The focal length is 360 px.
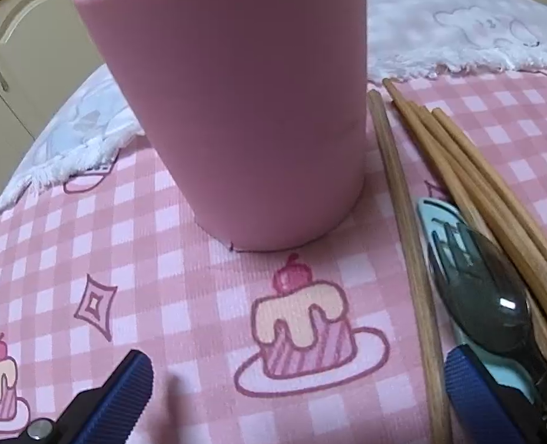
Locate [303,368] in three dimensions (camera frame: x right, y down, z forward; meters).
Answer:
(0.010, 0.051, 0.119)

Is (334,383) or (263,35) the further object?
(334,383)

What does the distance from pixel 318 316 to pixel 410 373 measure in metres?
0.039

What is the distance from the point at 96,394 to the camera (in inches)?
3.26

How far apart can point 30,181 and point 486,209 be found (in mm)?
257

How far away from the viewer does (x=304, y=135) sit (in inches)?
3.87

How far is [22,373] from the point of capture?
13.3 cm

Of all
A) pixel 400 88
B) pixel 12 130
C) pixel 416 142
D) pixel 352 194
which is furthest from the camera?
pixel 12 130

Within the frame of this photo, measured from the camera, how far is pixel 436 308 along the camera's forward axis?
12.1cm

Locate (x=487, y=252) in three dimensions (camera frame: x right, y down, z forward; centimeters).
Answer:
(7.4, 1.0, 11.0)

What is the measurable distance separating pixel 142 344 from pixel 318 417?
74mm

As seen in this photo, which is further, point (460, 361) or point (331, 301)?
point (331, 301)

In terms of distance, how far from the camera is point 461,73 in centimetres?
18.6

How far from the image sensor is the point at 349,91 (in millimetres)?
98

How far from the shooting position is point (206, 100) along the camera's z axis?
82 millimetres

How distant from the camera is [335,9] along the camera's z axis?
0.073m

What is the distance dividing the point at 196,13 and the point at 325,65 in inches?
1.38

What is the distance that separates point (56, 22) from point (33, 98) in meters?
0.235

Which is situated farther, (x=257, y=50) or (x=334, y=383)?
(x=334, y=383)

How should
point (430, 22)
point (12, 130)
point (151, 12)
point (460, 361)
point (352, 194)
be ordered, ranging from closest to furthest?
point (151, 12) → point (460, 361) → point (352, 194) → point (430, 22) → point (12, 130)

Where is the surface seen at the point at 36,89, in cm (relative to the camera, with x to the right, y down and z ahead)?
(-69.1, -39.4, 83.8)

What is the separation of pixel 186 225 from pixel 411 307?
101 mm

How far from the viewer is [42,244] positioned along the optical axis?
17.1cm
